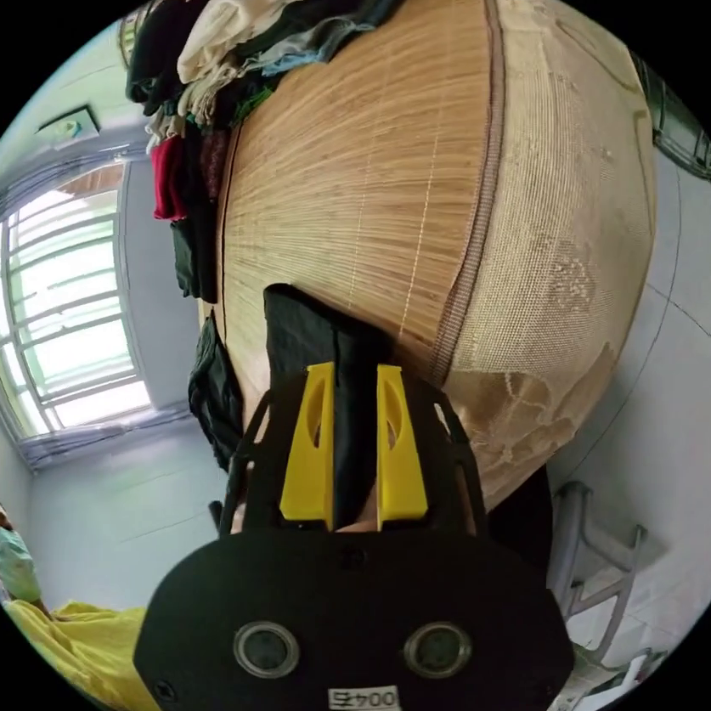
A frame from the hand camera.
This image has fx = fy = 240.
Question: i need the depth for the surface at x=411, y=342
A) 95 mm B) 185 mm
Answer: B) 185 mm

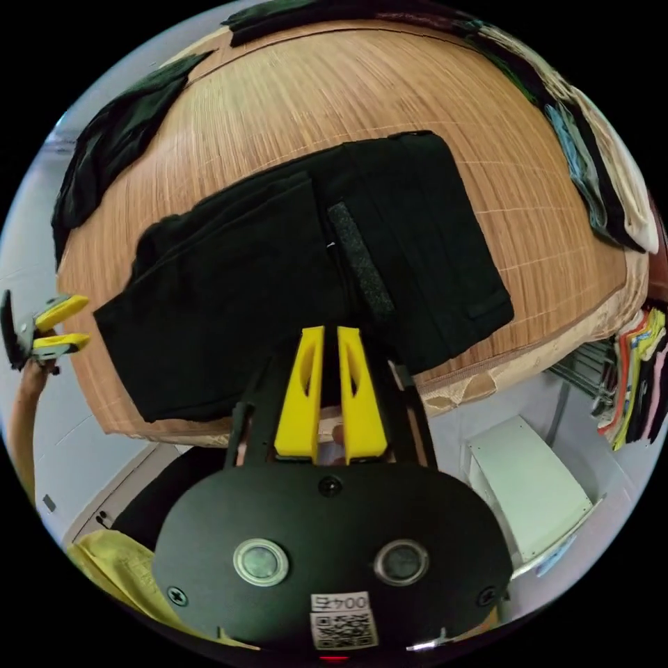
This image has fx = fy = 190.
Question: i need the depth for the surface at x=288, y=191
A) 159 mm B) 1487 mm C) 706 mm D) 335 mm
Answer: A) 159 mm

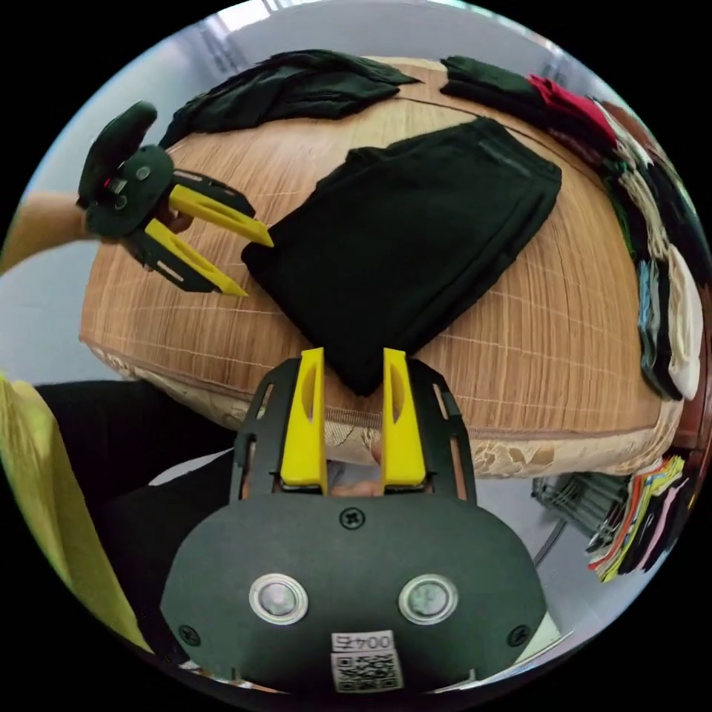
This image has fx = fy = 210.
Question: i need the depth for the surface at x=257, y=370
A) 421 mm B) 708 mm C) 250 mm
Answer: C) 250 mm

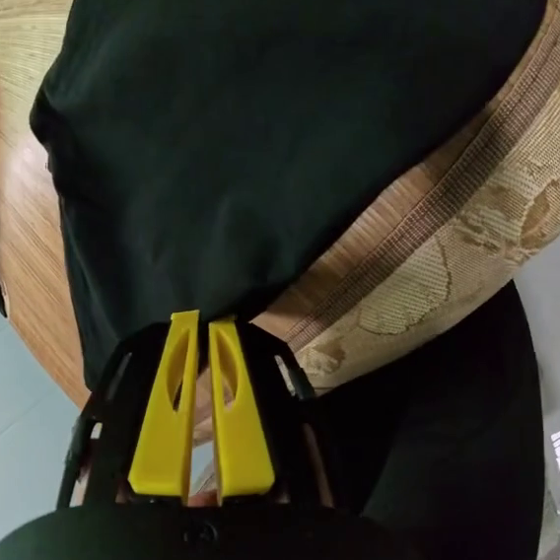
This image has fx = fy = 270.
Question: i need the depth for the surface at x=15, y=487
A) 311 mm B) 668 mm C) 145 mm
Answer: B) 668 mm

